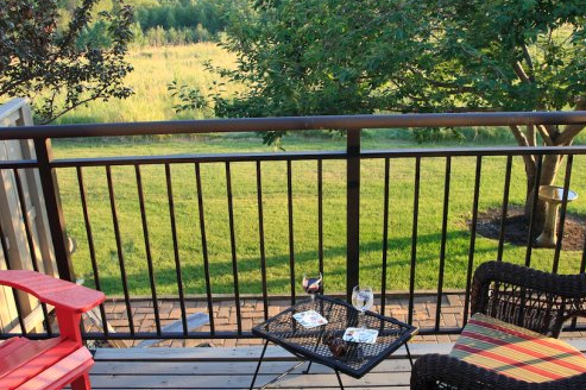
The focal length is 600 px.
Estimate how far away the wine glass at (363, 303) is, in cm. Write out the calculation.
Edge pixels: (362, 288), (362, 327)
Real size ≈ 15.7 cm
Size in pixels = 327 − 288 = 39 px
Depth = focal length × real size ÷ size in pixels = 600 × 15.7 ÷ 39 = 241.5 cm
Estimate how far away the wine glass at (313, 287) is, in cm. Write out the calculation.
Edge pixels: (312, 276), (312, 302)
Real size ≈ 10.5 cm
Size in pixels = 302 − 276 = 26 px
Depth = focal length × real size ÷ size in pixels = 600 × 10.5 ÷ 26 = 242.3 cm
